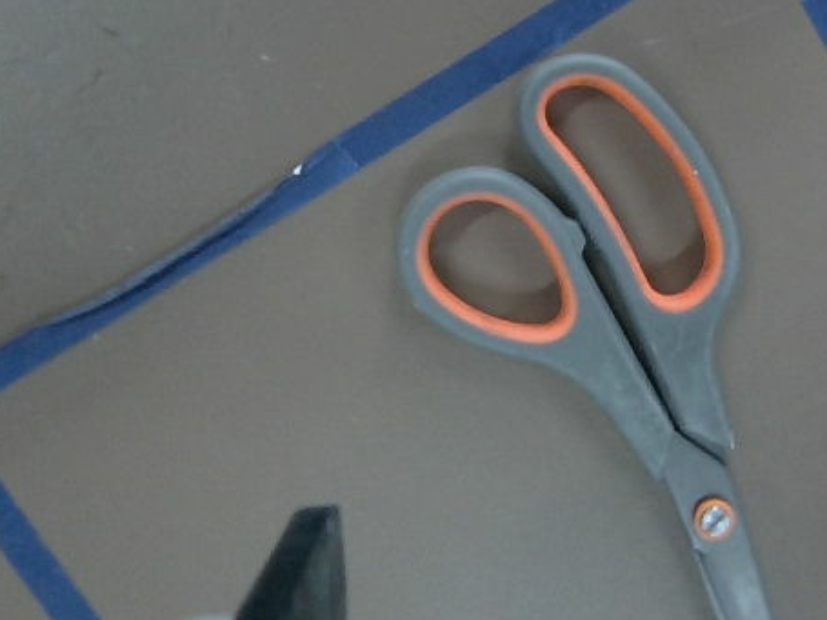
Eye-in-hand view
**When the handle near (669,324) is dragged toward the photo's centre, which side of it trails, left or right? Return JSON.**
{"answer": "right"}

**In which direction, left or right, would the scissors travel across the frame if it were brought toward the middle? Return JSON.**
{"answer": "left"}

